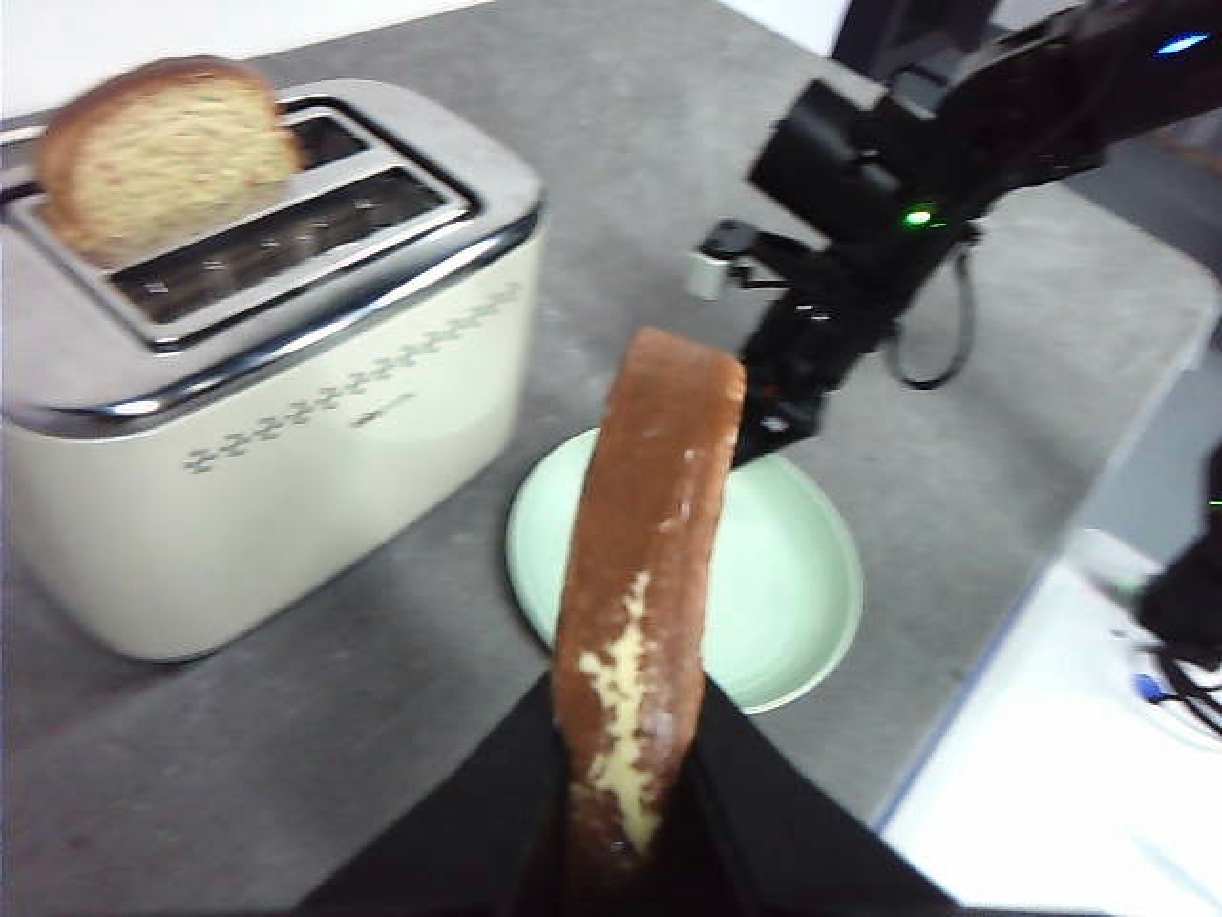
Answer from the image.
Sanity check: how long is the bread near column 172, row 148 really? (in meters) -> 0.098 meters.
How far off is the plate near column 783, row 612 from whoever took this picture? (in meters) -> 0.506 meters.
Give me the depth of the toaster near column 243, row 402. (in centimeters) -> 31.8 centimeters.
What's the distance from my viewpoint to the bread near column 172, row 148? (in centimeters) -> 35.4 centimeters.
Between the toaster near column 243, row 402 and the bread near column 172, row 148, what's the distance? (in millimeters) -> 120 millimeters.
